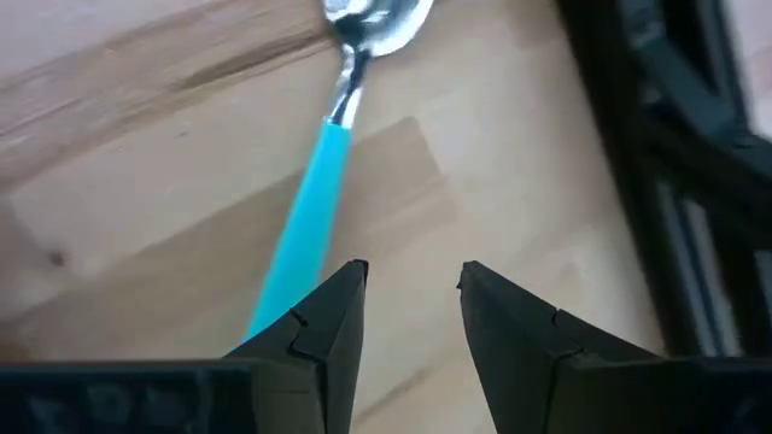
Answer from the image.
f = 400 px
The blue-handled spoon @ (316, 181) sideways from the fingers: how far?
Left by 34 millimeters

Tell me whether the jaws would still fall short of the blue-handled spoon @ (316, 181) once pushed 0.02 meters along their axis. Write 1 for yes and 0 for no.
1

